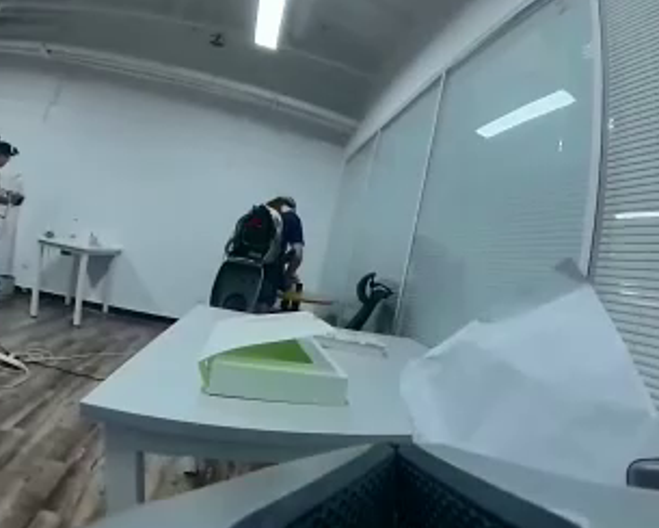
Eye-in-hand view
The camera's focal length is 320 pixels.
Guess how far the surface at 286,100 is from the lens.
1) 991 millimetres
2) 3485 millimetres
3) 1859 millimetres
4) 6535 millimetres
2
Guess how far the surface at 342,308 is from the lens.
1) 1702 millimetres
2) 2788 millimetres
2
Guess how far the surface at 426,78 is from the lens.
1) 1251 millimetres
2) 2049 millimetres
2
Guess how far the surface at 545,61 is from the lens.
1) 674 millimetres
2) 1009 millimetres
2
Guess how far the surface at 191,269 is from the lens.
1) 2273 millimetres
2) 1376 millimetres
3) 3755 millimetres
3
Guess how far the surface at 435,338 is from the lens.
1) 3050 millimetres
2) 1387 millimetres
2
